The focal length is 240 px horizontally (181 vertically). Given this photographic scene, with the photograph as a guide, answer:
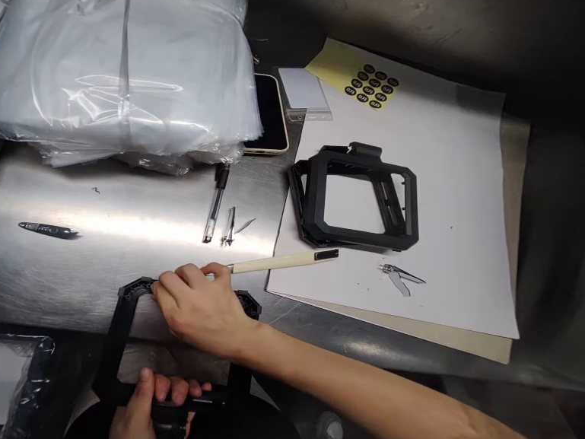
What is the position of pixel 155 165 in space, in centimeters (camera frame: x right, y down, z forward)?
(-13.1, -7.7, 22.1)

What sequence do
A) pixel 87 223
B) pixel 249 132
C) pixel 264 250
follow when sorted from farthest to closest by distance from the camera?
pixel 264 250, pixel 249 132, pixel 87 223

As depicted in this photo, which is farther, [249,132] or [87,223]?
[249,132]

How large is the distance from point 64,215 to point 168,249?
0.12 meters

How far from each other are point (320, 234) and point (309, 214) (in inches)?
1.26

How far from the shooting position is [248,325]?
20.3cm

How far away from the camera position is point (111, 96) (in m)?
0.17

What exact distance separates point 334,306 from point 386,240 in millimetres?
113

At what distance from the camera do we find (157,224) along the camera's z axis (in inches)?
9.00

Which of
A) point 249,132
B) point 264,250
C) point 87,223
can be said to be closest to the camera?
point 87,223

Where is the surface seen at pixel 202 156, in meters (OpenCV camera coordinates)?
(-0.085, -0.086, 0.239)

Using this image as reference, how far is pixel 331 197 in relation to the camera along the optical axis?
518mm

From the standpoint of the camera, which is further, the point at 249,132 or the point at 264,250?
the point at 264,250

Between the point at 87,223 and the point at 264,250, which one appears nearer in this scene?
the point at 87,223

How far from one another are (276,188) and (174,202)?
127 mm

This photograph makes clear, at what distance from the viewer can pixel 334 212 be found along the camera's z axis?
48.2 cm

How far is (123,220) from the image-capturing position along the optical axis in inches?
8.24

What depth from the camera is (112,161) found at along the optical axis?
22.1 centimetres

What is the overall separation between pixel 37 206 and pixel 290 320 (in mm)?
311

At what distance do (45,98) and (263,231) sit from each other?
10.39 inches

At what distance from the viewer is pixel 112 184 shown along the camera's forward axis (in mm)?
214

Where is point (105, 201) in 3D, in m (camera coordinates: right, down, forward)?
(-0.185, -0.030, 0.205)

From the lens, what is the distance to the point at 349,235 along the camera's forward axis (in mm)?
317
